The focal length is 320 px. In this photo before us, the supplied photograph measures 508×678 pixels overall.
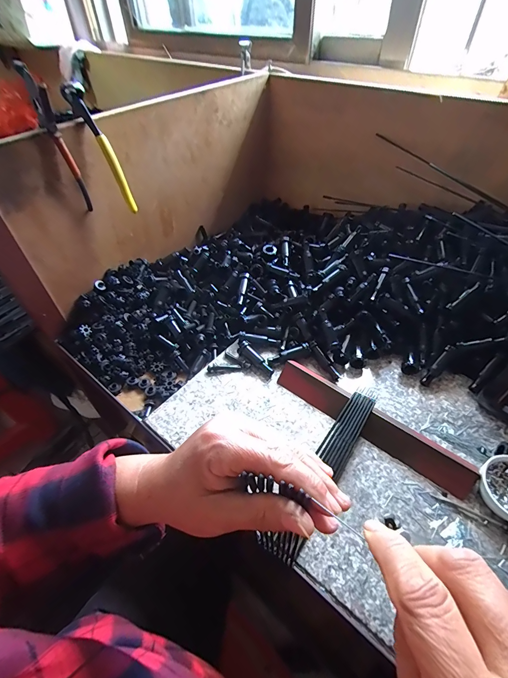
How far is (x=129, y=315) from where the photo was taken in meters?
0.545

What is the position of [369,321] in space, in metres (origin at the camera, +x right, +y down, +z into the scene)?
(0.182, -0.027, 0.516)

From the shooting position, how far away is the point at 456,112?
1.701 feet

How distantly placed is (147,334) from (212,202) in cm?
34.8

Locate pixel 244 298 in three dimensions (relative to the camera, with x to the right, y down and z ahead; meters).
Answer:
(-0.017, -0.069, 0.568)

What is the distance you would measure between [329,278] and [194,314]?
24.0cm

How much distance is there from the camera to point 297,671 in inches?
32.99

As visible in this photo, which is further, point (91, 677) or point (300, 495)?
point (91, 677)

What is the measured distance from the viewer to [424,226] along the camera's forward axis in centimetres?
58.6

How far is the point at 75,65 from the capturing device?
1.043m

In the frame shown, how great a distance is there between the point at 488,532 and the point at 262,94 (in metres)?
0.836

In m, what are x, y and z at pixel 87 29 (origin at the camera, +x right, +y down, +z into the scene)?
(-0.568, -1.048, 1.131)

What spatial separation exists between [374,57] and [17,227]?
75.8 cm

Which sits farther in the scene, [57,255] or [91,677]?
[57,255]

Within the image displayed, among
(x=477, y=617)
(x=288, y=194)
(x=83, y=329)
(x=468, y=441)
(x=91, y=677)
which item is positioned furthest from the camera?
(x=288, y=194)

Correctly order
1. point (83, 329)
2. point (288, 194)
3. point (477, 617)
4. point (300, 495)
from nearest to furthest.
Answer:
point (477, 617) < point (300, 495) < point (83, 329) < point (288, 194)

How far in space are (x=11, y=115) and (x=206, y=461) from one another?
184.9cm

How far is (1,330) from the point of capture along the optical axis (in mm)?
570

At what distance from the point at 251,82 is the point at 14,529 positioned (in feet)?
2.603

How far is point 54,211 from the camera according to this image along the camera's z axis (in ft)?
1.527

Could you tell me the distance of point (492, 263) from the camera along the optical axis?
501 millimetres

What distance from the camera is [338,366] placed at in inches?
19.84

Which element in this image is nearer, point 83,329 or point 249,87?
point 83,329
